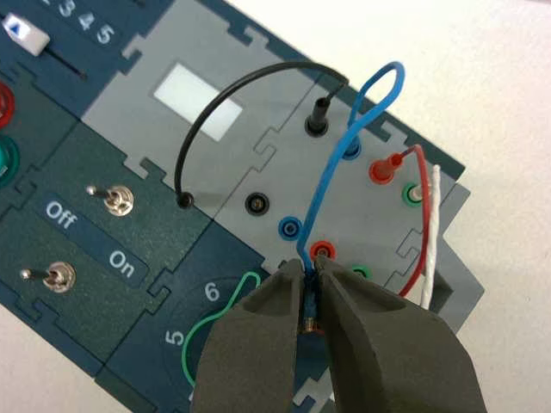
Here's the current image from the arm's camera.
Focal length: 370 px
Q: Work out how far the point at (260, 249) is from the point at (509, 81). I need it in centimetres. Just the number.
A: 26
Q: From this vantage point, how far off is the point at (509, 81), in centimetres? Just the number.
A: 29
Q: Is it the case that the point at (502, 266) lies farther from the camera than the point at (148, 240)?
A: yep
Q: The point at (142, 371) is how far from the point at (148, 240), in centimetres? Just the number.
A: 7
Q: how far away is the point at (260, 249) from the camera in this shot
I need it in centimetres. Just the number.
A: 21
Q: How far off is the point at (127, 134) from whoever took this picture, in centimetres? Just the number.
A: 22
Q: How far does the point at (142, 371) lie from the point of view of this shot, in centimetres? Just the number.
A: 20
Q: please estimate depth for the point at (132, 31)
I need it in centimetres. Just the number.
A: 22
